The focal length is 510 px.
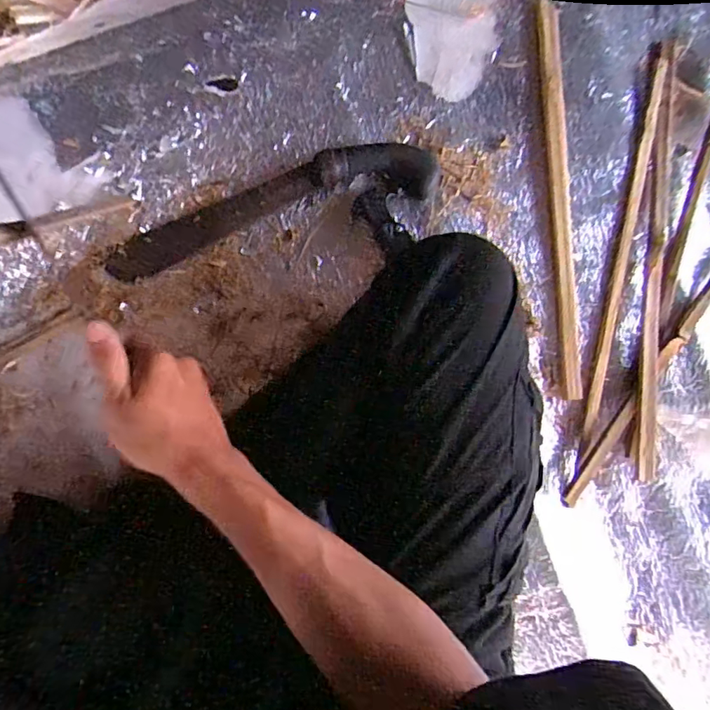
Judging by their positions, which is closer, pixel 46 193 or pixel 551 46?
pixel 46 193

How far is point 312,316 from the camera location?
0.565 meters

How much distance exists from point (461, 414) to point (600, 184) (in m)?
0.357

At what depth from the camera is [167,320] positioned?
0.554 m

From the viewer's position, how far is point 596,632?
598 mm

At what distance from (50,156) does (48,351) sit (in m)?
0.200

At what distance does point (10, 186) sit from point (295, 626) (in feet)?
1.613

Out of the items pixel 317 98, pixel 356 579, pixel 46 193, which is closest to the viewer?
pixel 356 579

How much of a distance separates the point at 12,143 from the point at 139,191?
0.418 feet

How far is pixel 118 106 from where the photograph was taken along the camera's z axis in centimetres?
53.7

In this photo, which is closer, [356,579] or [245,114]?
[356,579]

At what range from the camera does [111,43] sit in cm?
55.5

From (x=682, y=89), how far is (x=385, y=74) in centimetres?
36.4

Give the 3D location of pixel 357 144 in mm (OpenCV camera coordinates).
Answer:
(3, -235, 574)

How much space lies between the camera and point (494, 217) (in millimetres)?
591

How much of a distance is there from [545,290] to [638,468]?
0.225 meters

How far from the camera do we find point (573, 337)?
58.9 cm

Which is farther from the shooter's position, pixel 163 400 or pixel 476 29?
pixel 476 29

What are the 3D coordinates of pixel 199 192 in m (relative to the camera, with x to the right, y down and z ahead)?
(-0.168, -0.176, 0.556)

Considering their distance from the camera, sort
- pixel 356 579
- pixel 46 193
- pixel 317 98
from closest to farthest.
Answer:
pixel 356 579 → pixel 46 193 → pixel 317 98

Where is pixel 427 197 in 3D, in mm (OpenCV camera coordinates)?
(82, -178, 580)

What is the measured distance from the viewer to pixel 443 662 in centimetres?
34.5

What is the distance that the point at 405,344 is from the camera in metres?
0.471
